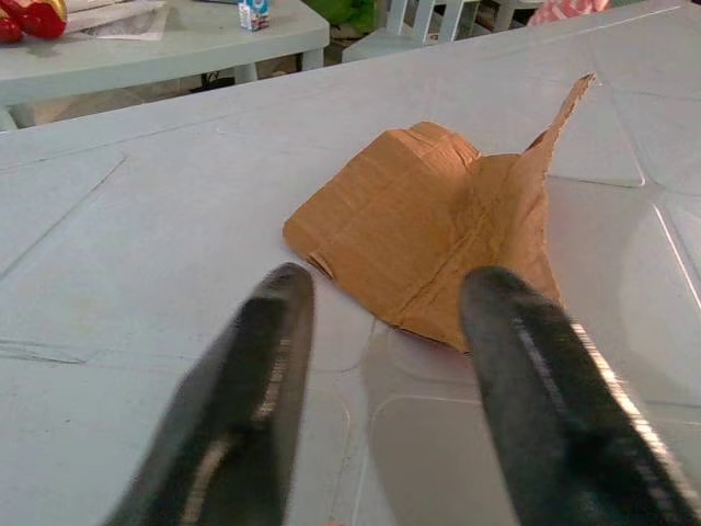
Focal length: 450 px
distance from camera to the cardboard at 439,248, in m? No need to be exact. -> 0.16 m.
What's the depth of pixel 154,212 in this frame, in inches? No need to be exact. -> 6 in.
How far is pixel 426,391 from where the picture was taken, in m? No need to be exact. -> 0.12 m.
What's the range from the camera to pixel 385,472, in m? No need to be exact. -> 0.10 m.
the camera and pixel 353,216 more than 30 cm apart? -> No.
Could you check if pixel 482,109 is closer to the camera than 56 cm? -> Yes.
